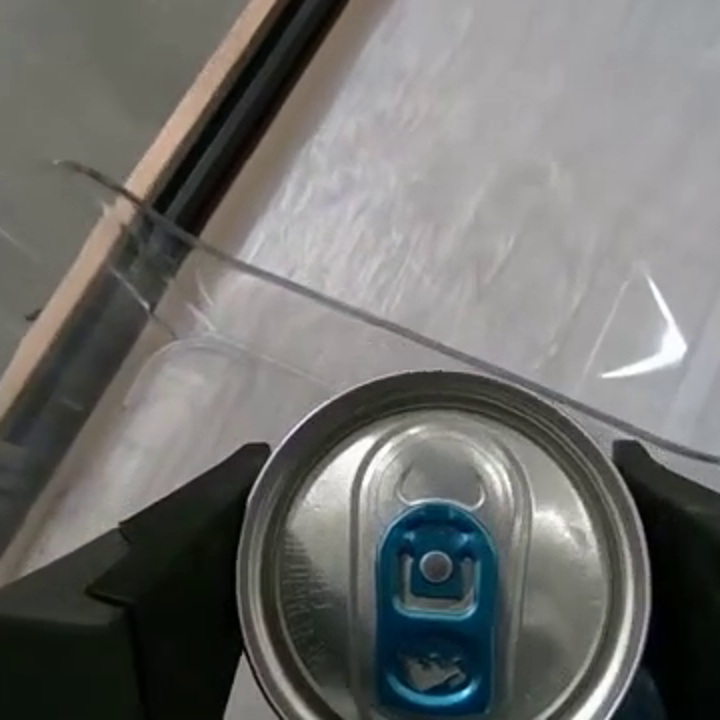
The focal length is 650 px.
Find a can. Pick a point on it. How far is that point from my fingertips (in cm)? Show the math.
Where the fingertips would meet: pixel (442, 480), depth: about 11.0 cm
Can: pixel (443, 563), depth: about 8.1 cm
Ahead = object depth - fingertip depth = 8.1 - 11.0 = -2.9 cm
Right of the fingertips: about -0.3 cm
Down from the fingertips: about 0.5 cm
Total distance = sqrt(ahead^2 + right^2 + down^2) = sqrt((-2.9)^2 + (-0.3)^2 + 0.5^2) = 3.0 cm
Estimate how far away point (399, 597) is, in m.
0.080
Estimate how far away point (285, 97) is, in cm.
29.7
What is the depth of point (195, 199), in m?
0.277
